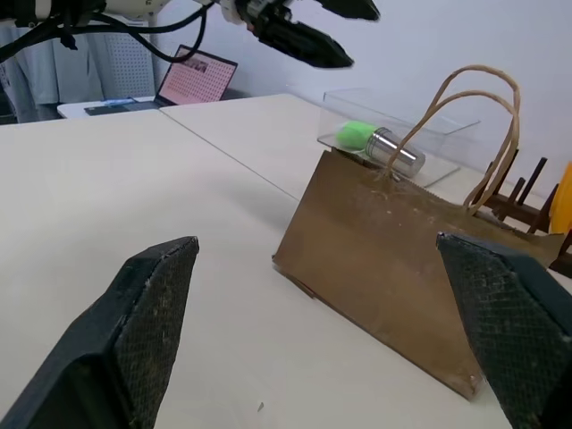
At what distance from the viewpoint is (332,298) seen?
0.305 m

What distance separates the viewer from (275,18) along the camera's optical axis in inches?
10.86

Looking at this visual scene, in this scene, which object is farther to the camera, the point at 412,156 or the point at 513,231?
the point at 412,156

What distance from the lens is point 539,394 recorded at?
0.207ft

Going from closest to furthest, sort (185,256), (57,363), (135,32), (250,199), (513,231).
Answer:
(57,363), (185,256), (513,231), (135,32), (250,199)

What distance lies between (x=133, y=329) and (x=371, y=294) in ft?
0.821

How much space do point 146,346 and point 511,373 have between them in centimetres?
7.3

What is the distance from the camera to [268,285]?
32.0 centimetres

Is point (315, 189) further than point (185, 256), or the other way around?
point (315, 189)

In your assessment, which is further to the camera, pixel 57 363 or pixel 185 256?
pixel 185 256

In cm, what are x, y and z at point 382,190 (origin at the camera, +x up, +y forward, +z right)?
(1.8, 28.0, 8.0)

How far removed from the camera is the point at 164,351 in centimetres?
7.7

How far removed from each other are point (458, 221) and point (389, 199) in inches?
2.05

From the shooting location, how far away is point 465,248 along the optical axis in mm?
86

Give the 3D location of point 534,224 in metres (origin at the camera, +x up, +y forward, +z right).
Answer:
(-0.014, 0.437, 0.319)

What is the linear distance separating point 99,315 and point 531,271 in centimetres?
8.4

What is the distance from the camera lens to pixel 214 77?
1.014m

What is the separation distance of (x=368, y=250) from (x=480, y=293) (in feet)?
0.686

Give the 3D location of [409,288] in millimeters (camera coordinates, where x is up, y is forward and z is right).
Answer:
(-58, 271, 100)

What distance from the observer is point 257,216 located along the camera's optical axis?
1.343ft

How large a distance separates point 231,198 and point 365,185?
19.9 cm

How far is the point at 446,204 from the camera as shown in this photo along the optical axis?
0.835 ft

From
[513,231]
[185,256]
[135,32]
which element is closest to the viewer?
[185,256]
